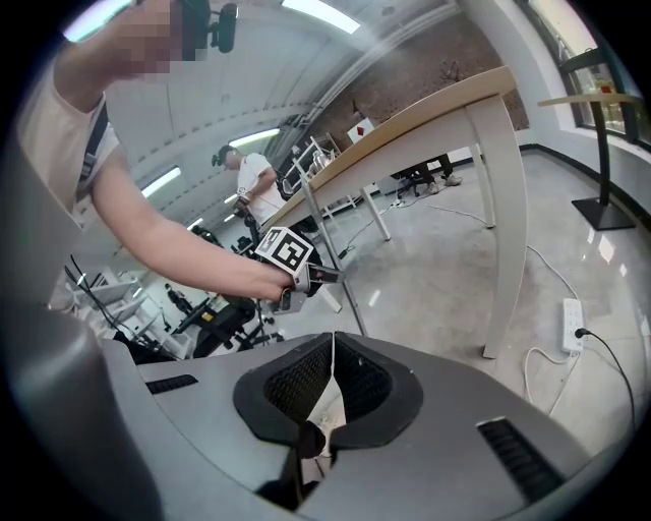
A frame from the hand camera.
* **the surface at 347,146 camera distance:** 2.94 meters
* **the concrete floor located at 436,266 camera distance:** 0.84 meters
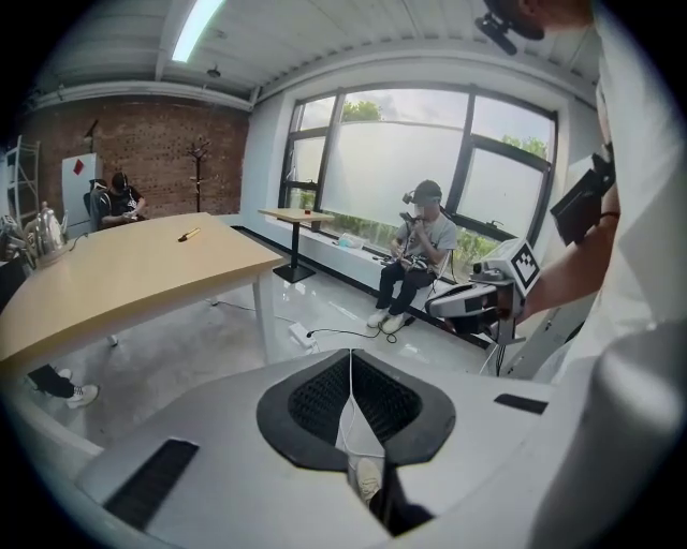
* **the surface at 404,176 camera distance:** 1.46 meters
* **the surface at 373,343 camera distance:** 1.12 meters
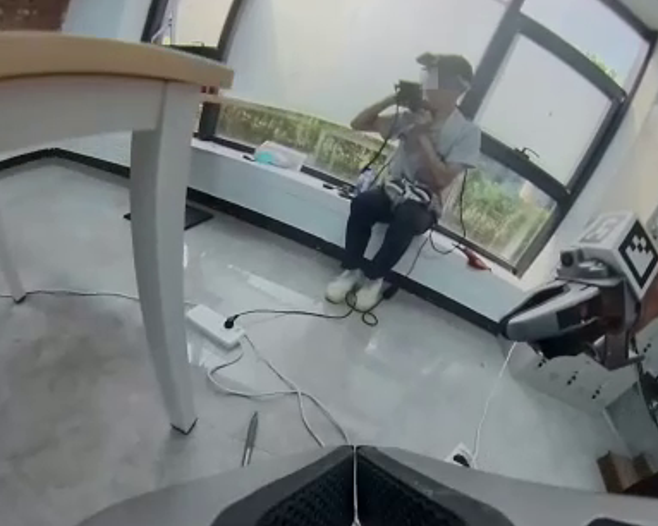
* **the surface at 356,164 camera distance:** 1.70 meters
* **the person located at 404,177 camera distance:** 1.19 meters
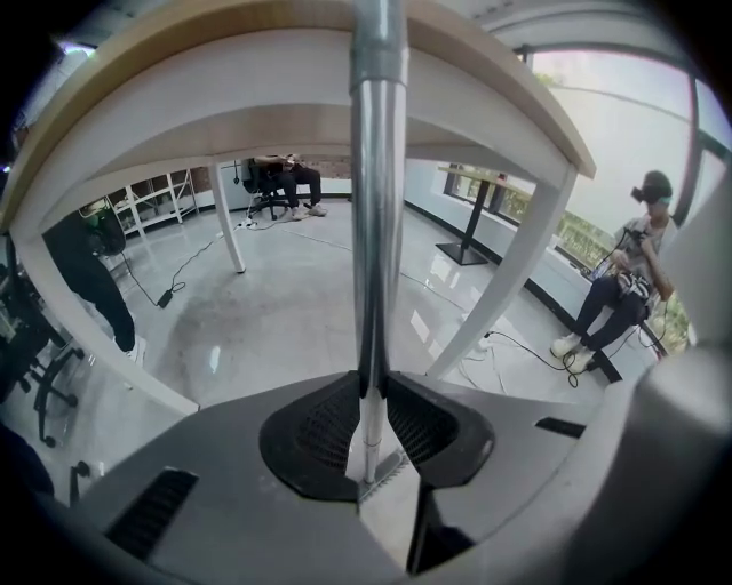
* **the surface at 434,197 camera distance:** 2.14 meters
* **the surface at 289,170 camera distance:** 1.45 meters
